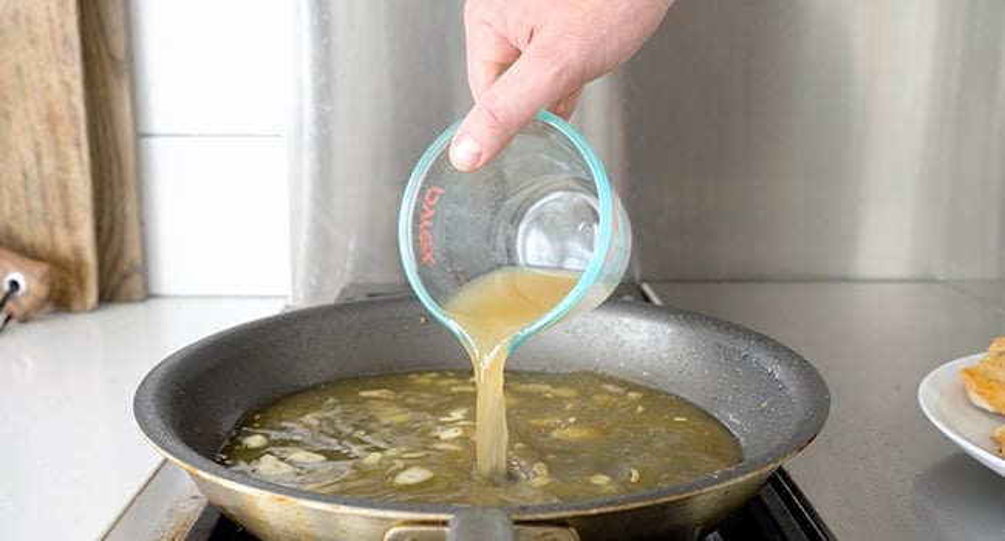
What's the range from the camera to the glass measuring cup at pixel column 514, row 221, in inches? Answer in JSON. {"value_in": 28}
The point at column 685, row 356 — depth, in inches? Answer in JSON. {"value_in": 28}
What's the depth to the point at column 489, row 345, in inches? Answer in JSON. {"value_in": 25}
